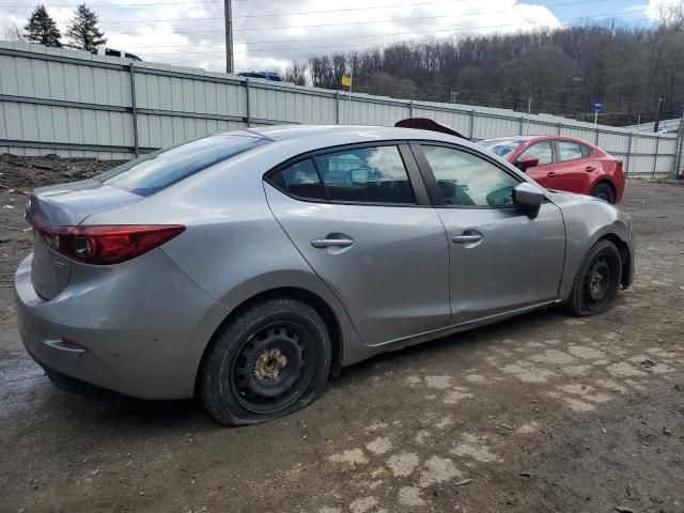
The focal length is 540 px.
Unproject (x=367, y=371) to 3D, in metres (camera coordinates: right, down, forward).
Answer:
(0.16, 0.72, 3.39)

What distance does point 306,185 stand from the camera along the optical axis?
2.86m

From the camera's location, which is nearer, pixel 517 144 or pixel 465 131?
pixel 517 144

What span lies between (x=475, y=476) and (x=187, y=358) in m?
1.36

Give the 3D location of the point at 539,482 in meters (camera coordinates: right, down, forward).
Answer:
(0.82, 0.95, 2.26)

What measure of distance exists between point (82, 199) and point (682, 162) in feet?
110

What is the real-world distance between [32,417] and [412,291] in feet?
7.08

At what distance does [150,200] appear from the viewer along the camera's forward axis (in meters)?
2.48

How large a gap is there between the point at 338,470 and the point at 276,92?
14.3 meters

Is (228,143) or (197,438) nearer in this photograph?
(197,438)

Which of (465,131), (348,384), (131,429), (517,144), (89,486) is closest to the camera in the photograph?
(89,486)

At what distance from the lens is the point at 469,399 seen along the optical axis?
9.84ft

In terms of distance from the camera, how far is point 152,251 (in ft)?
7.65

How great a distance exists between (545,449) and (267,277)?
152 cm

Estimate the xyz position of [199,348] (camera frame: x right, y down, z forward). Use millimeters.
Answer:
(-649, 421, 2453)

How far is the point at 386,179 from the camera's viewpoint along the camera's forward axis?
125 inches

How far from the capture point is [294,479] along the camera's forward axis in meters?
2.29

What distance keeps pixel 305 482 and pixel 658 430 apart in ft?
5.81

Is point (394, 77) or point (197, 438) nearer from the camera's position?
point (197, 438)

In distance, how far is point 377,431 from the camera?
266 cm

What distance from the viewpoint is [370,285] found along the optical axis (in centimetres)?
296

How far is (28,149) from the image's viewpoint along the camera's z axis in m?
11.7

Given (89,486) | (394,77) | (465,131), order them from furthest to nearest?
(394,77) → (465,131) → (89,486)
